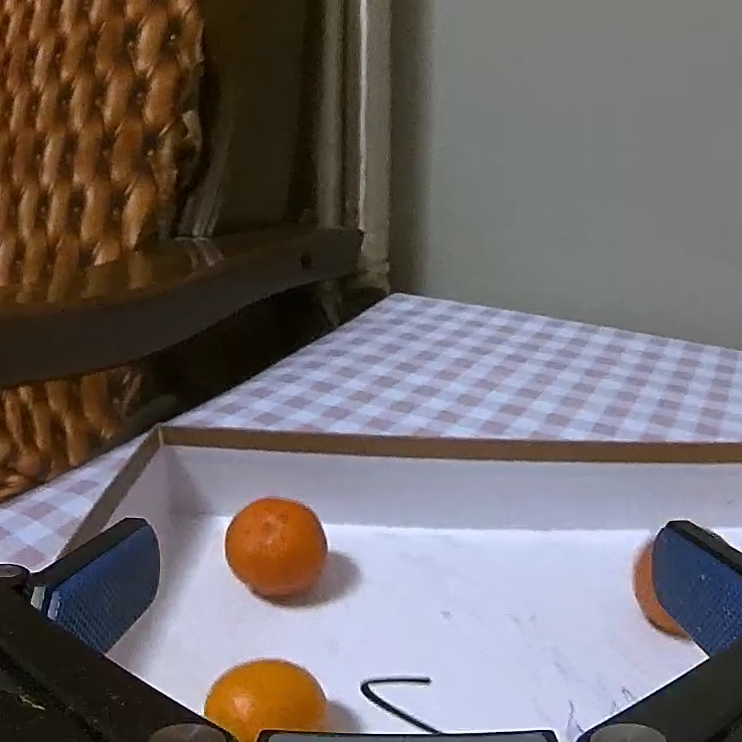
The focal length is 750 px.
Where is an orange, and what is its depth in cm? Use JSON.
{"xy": [276, 551], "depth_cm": 26.1}
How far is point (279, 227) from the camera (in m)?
0.611
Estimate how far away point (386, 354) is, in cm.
54.4
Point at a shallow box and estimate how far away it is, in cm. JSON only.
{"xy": [478, 569], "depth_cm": 29.4}
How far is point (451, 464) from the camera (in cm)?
31.1
